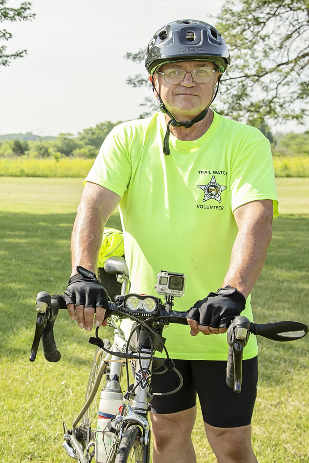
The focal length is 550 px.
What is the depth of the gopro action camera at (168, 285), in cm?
204.1
